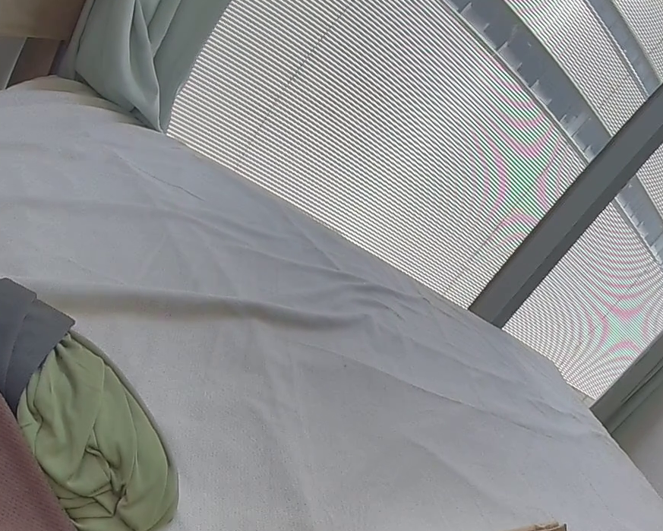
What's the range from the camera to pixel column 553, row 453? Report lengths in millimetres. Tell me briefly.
Pixel column 553, row 453 appears at a camera distance of 636 millimetres.
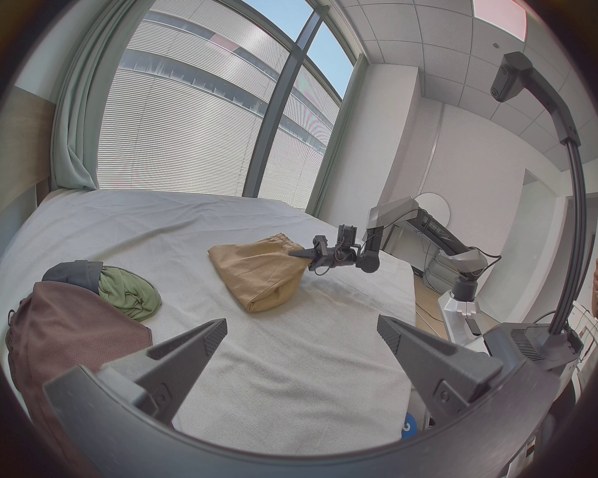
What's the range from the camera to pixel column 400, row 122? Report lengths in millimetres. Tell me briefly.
Pixel column 400, row 122 appears at a camera distance of 1588 millimetres.
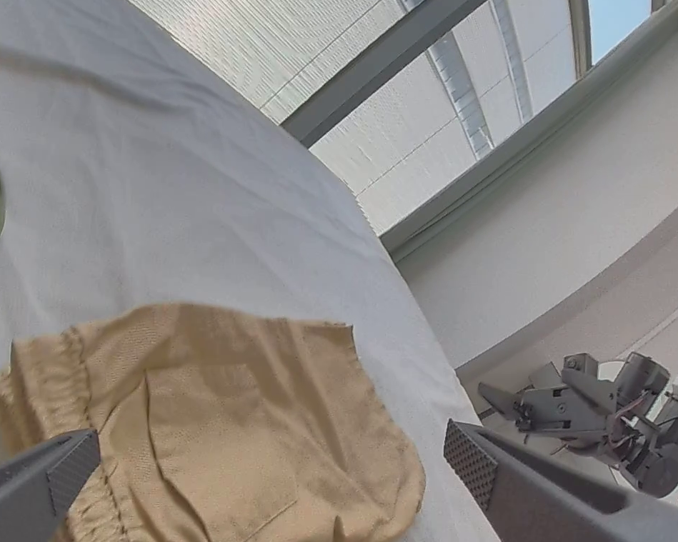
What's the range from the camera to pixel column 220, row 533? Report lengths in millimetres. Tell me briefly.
Pixel column 220, row 533 appears at a camera distance of 173 millimetres.
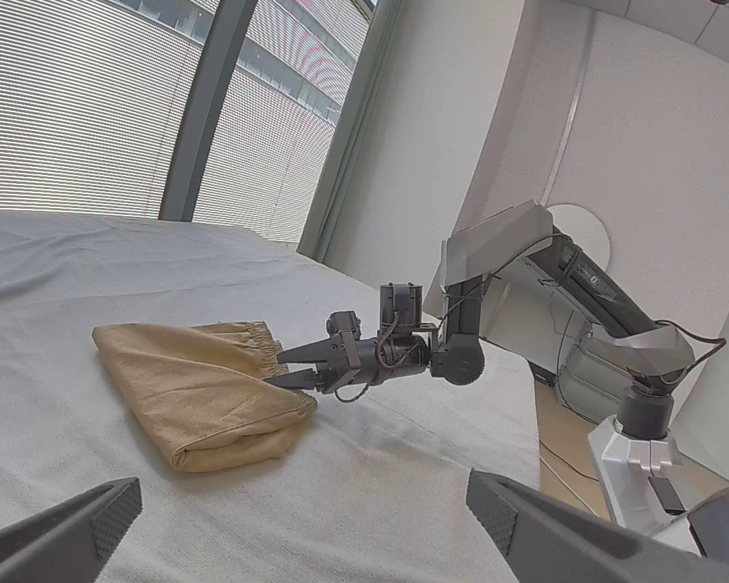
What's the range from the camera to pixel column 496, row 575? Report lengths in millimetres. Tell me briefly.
Pixel column 496, row 575 appears at a camera distance of 303 millimetres.
